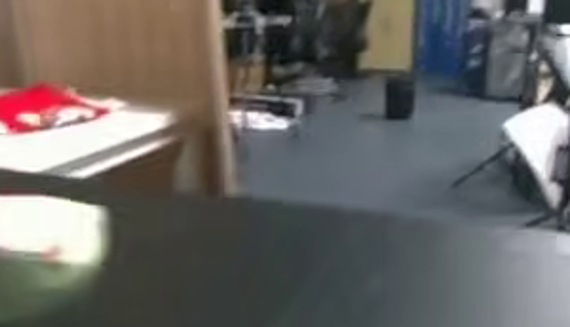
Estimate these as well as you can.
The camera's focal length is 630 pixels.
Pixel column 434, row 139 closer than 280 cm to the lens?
no
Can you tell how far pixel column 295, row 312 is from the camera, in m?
About 0.464 m from the camera.
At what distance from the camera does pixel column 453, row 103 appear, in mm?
I'd estimate 6082 mm.
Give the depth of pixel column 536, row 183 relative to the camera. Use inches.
Approximately 131.8 in.
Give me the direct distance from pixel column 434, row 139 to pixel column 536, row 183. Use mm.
It comes to 1370 mm.
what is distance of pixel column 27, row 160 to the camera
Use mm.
Around 947 mm.
